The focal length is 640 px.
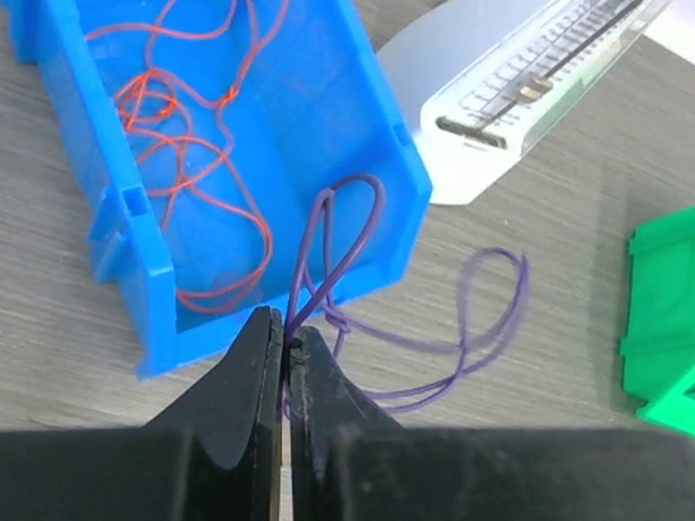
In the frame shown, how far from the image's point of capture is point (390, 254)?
34.9 cm

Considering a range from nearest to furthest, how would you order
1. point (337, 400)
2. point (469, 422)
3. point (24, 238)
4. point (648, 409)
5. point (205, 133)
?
1. point (337, 400)
2. point (24, 238)
3. point (205, 133)
4. point (469, 422)
5. point (648, 409)

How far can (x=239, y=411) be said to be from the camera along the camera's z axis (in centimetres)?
8.8

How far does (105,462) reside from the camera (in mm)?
33

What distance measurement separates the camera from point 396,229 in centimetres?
34.0

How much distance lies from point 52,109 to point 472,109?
248 millimetres

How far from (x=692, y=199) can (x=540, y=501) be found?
2.170ft

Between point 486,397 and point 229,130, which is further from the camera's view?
point 486,397

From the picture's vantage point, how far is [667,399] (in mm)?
460

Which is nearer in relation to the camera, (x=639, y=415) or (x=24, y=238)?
(x=24, y=238)

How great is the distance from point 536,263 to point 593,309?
0.06 metres

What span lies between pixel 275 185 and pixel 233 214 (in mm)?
36

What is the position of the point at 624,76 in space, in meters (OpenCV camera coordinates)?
(0.259, -0.173, 0.617)

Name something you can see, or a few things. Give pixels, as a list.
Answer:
- purple cable (478,332)
- red cable (182,142)

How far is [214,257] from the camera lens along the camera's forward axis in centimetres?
37.1

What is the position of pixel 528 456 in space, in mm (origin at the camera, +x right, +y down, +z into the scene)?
(10, 10, 35)

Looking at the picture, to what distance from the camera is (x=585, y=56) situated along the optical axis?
0.35 metres

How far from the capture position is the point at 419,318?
0.43 meters
